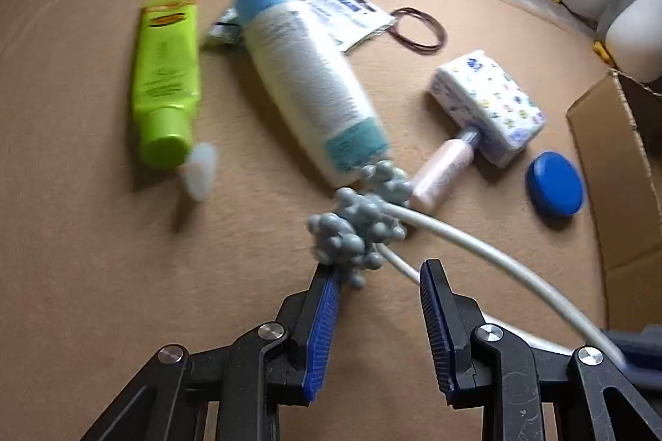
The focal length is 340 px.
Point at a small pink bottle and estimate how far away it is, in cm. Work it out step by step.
Position in the image: (442, 171)
Endpoints: (430, 158), (456, 178)
Size in the image = sqrt((456 - 430)^2 + (178 - 158)^2) = 33 px
Actual size ≈ 1.9 cm
Depth = focal length * actual size / size in the image = 340 * 1.9 / 33 = 19.6 cm
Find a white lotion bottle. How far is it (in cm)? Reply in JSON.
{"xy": [313, 83], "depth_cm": 17.2}
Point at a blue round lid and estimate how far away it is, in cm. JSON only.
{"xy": [554, 188], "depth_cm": 21.2}
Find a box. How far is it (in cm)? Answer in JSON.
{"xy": [639, 188], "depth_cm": 18.6}
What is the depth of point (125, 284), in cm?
12.5
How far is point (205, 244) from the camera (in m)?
0.148
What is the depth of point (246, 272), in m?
0.148
